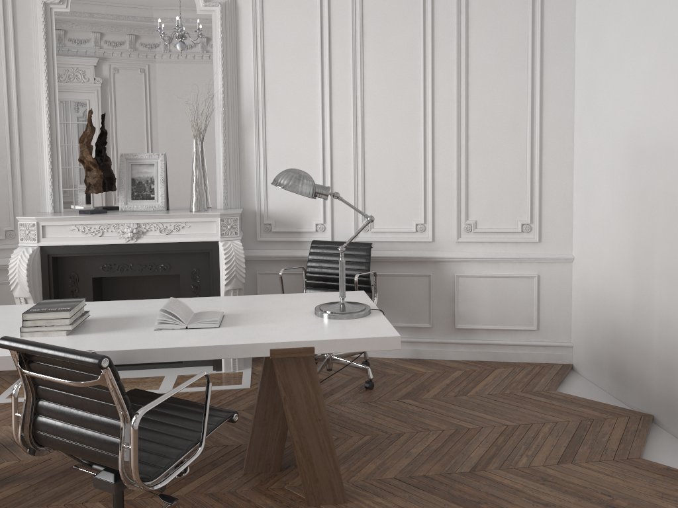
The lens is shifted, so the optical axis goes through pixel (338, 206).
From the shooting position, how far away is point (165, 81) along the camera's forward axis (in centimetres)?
438

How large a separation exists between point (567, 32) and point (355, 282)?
2.31 m

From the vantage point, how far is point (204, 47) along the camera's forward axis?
4.39 meters

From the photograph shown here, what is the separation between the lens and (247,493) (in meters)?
2.61

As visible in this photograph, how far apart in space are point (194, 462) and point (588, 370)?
2690 millimetres

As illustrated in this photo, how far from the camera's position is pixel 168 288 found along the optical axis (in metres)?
4.47

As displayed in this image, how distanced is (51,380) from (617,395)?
3338mm

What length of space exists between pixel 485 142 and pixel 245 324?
94.9 inches

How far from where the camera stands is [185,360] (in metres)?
2.32

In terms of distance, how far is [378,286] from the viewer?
443 centimetres

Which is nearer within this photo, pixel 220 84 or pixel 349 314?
pixel 349 314

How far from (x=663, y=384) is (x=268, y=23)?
3535 millimetres

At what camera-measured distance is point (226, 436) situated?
317 centimetres

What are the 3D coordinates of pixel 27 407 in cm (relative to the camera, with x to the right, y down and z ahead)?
(-104, 67, 195)

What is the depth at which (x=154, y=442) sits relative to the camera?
1978mm

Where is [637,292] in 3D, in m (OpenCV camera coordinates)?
(1.78, 0.51, 3.48)

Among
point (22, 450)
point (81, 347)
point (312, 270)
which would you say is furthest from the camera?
point (312, 270)

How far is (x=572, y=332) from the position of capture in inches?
167

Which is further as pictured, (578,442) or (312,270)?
(312,270)

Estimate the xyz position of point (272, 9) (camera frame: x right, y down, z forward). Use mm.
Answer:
(-501, -1485, 4410)

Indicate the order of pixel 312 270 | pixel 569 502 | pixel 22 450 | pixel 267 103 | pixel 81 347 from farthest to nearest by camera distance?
1. pixel 267 103
2. pixel 312 270
3. pixel 22 450
4. pixel 569 502
5. pixel 81 347

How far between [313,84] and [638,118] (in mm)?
2213

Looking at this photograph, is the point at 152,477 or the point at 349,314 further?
the point at 349,314
